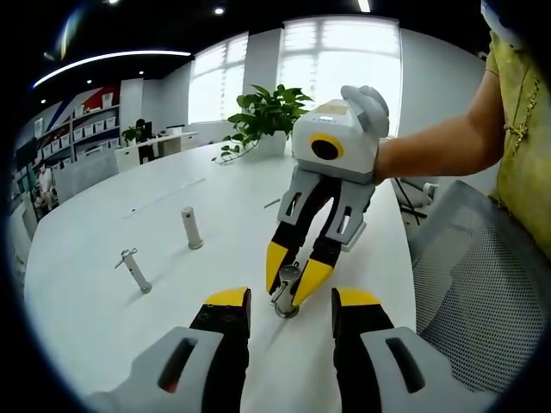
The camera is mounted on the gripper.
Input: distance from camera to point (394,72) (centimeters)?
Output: 144
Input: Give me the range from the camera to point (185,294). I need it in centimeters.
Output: 18
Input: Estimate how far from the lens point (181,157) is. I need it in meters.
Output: 0.84
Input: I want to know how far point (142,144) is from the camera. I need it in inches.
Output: 78
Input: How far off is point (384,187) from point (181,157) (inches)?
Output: 39
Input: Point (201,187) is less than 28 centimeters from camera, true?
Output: No.
